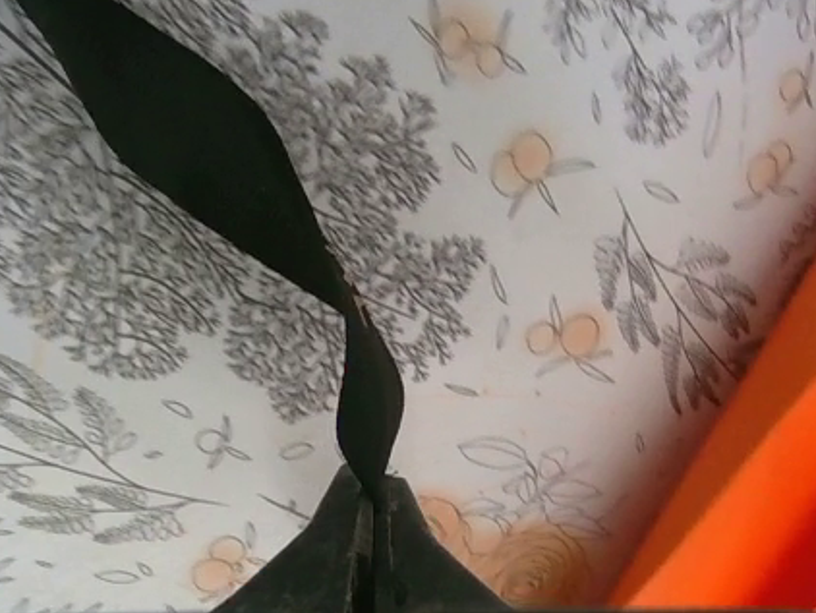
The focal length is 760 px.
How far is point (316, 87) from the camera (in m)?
0.144
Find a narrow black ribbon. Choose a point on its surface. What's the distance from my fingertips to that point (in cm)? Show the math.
Where the fingertips would meet: pixel (374, 485), depth ≈ 14.9 cm
Narrow black ribbon: pixel (174, 118), depth ≈ 13.7 cm
Ahead = object depth - fingertip depth = 13.7 - 14.9 = -1.2 cm
Right of the fingertips ≈ -3.6 cm
Down from the fingertips ≈ -6.8 cm
Straight-line distance = √(ahead² + right² + down²) = √((-1.2)² + (-3.6)² + (-6.8)²) = 7.8 cm
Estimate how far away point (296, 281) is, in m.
0.158
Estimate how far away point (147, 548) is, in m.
0.174
